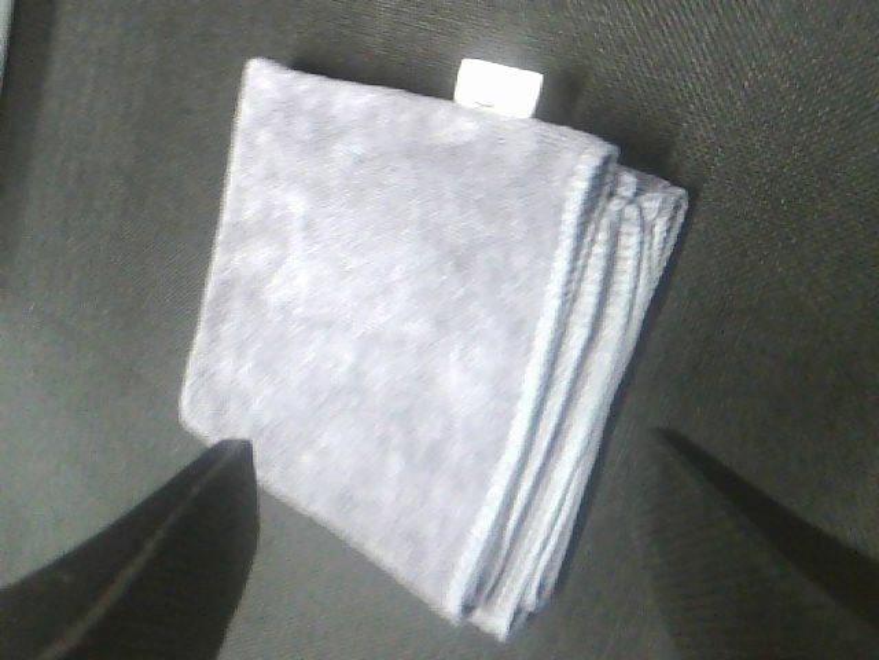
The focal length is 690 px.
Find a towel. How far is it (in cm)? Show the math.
Location: (434, 274)
Endpoints: (329, 527), (476, 109)
Size in pixels = √((476 - 329)² + (527 - 109)²) = 443 px
Physical size ≈ 15.6 cm
Distance = focal length · physical size / size in pixels = 690 · 15.6 / 443 = 24.3 cm
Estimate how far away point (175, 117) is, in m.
0.323
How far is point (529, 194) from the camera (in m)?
0.204
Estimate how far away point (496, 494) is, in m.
0.217
